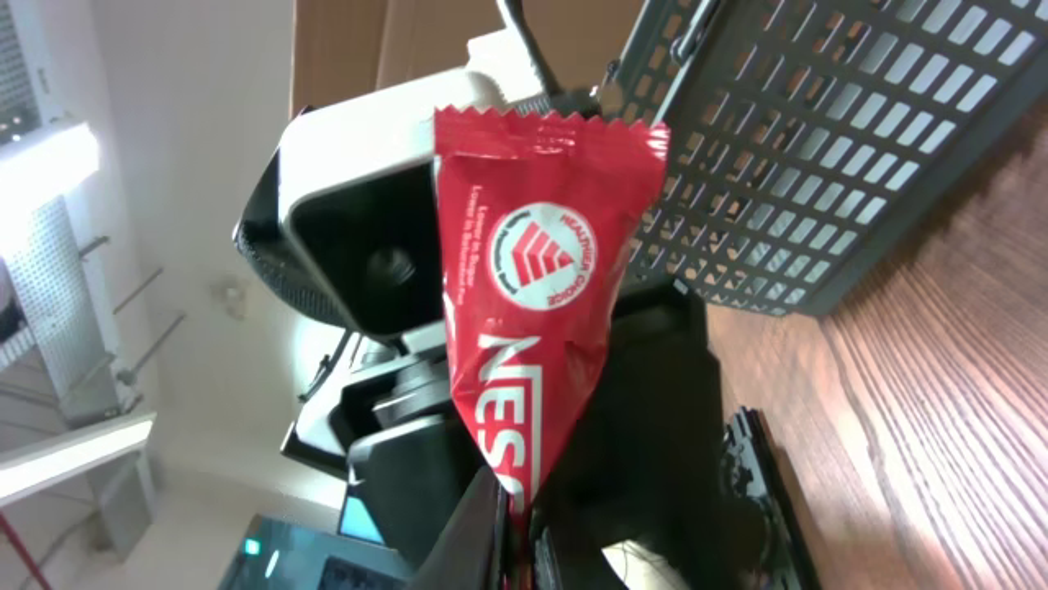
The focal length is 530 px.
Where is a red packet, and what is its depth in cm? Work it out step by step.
Position in the image: (547, 179)
Edges: (530, 506), (553, 115)
Size in the image = √((553 − 530)² + (506 − 115)²) = 392 px
Actual size ≈ 5.6 cm
Depth = focal length × actual size ÷ size in the image = 530 × 5.6 ÷ 392 = 7.6 cm
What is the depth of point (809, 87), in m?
0.398
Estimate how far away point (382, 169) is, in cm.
8.9
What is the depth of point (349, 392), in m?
0.141
